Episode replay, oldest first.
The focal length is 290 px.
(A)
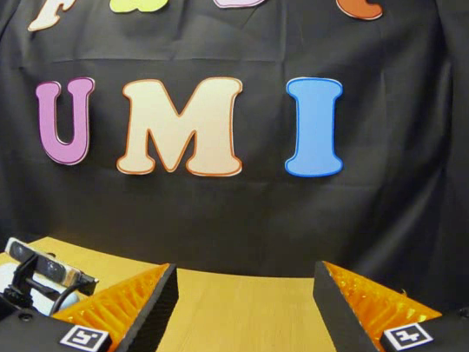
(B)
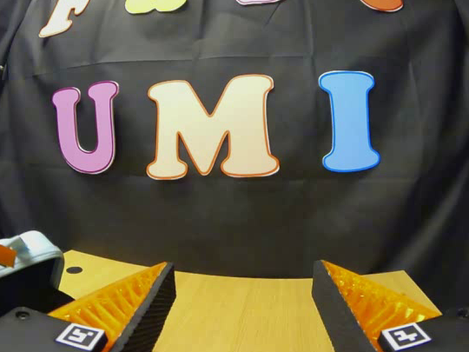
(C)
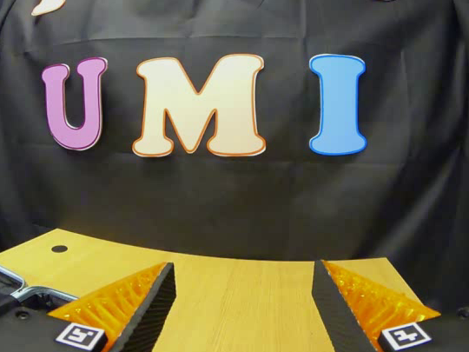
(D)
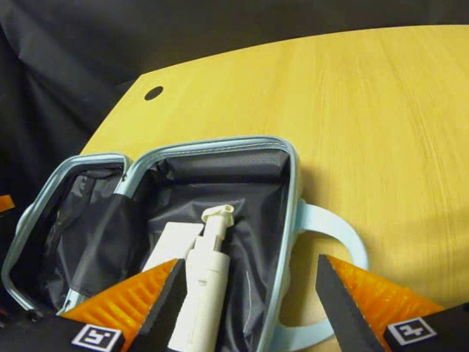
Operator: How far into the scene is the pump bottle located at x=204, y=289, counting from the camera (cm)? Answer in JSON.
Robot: {"value_cm": 23.8}
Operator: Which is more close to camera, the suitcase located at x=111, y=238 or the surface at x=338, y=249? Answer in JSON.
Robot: {"value": "surface at x=338, y=249"}
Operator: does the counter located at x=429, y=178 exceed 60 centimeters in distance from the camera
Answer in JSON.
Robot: {"value": false}
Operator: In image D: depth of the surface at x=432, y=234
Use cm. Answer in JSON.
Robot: {"value_cm": 22.9}
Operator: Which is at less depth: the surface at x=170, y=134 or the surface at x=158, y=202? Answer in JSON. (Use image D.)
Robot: {"value": "surface at x=158, y=202"}
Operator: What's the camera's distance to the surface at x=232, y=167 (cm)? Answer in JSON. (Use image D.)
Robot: {"value_cm": 32.9}
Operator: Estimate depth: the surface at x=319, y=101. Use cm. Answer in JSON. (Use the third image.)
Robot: {"value_cm": 71.8}
